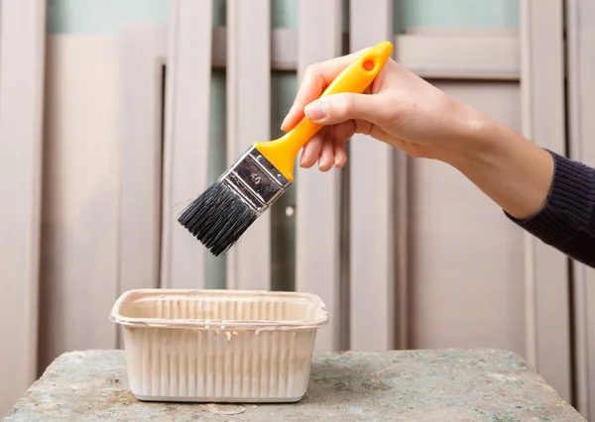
What length does the paintbrush have?
Options: 44.2 cm | 89.4 cm | 21.9 cm

21.9 cm

Set the gripper width for the paintbrush: how wide is it?
Options: 7.1 cm | 2.7 cm | 4.4 cm

4.4 cm

